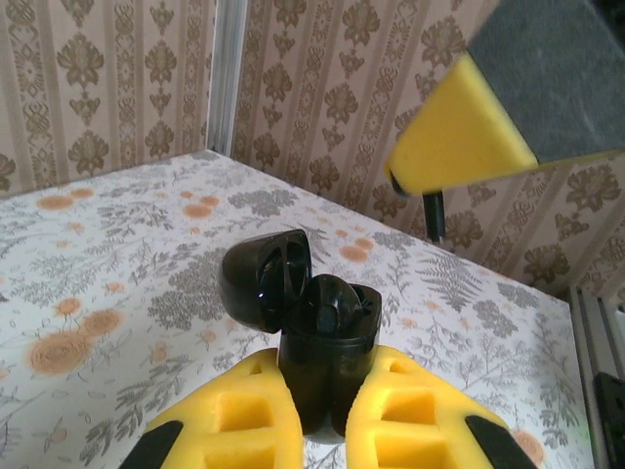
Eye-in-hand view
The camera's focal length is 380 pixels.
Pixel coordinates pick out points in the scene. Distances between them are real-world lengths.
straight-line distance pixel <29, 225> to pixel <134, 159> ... 10.5 inches
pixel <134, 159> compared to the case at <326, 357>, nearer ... the case at <326, 357>
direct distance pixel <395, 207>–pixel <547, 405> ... 16.1 inches
